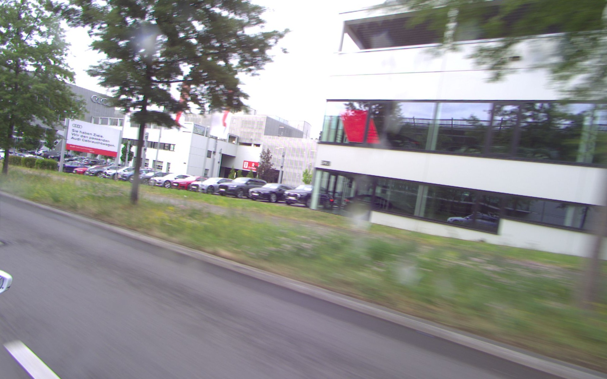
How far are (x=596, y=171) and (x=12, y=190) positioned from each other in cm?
2340

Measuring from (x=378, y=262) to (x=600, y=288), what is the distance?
11.0ft

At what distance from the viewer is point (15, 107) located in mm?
15294

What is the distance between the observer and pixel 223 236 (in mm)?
7572

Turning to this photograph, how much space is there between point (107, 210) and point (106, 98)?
312cm

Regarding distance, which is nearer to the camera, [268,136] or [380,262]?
[380,262]

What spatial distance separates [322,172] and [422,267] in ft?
45.1

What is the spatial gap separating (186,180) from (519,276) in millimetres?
26026

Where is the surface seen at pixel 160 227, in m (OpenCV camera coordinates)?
(-3.57, 0.70, 7.71)

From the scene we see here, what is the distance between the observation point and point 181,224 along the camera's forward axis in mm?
8139

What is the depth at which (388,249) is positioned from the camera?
6565 mm

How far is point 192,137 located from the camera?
68.1m

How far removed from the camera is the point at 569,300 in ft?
16.7

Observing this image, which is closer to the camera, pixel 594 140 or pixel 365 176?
pixel 594 140

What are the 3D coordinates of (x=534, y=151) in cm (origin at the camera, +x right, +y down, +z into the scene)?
(1464, -289, 1990)

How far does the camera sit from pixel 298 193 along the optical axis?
816 inches

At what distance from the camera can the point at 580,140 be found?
409cm

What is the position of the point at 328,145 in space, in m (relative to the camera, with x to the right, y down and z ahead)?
(1.40, -3.04, 18.60)

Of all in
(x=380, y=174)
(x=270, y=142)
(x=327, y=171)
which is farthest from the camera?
(x=270, y=142)

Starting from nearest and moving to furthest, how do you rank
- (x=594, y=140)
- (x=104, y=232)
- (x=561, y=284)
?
(x=594, y=140)
(x=561, y=284)
(x=104, y=232)

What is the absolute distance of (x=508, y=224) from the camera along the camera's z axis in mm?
13817

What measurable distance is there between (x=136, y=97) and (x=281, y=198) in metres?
13.7

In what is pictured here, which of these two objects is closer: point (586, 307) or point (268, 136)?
point (586, 307)
